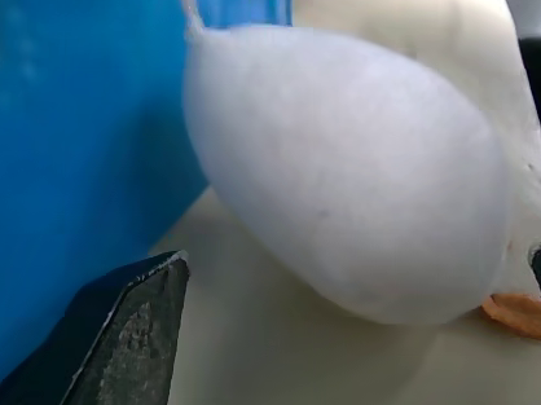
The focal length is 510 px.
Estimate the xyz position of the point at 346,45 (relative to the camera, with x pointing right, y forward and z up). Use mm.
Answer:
(16, 106, 33)

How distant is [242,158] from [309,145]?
0.01 m

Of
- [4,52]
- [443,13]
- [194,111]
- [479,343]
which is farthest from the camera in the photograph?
[443,13]

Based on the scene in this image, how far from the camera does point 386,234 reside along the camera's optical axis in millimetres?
91

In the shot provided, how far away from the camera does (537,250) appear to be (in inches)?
3.92

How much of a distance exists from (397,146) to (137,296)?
0.171ft

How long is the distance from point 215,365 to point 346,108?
0.06 metres

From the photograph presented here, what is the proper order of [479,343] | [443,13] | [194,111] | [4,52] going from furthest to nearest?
[443,13]
[479,343]
[194,111]
[4,52]

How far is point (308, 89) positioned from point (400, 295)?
4.4 centimetres

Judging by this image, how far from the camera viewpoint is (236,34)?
102 millimetres

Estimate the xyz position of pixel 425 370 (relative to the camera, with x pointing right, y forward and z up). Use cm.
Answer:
(3.9, 12.5, -4.2)

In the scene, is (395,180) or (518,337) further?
(518,337)

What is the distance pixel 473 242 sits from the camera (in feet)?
0.32

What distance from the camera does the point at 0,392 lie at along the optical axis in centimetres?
6.1

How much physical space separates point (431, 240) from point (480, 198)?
0.01 meters

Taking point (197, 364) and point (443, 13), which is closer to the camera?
point (197, 364)

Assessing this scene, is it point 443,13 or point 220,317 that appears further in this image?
point 443,13

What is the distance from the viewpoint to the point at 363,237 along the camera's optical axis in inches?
3.58

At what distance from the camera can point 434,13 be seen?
327mm

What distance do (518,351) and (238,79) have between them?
0.345ft

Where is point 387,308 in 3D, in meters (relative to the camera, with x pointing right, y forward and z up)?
(0.024, 0.103, -0.022)

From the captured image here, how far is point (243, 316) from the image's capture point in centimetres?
12.5

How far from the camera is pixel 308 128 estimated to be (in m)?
0.09
